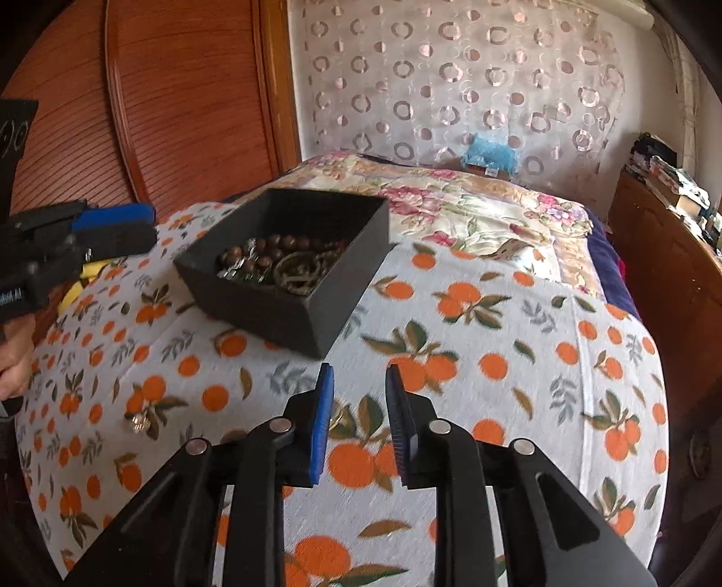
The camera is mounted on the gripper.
### How far away from the viewer does the orange-print cloth at (518, 342) sit, in m? Digits only.
0.174

### Which of the two, the surface at (355, 319) or the surface at (550, 233), is further from the camera?
surface at (550, 233)

### camera to the surface at (562, 279) distance pls
(in m) Digits only.
0.634

### What's the 3D distance the surface at (355, 319) to the orange-print cloth at (518, 342), in m? Digits only.
0.120

### Which sits further from the lens, the surface at (288, 218) or the surface at (441, 400)?
surface at (288, 218)

### Work out whether the surface at (568, 276) or the surface at (373, 320) is the more distant one.
surface at (568, 276)

### Any idea how far the surface at (562, 279) is from the surface at (550, 233), in m? Digits only.
0.289

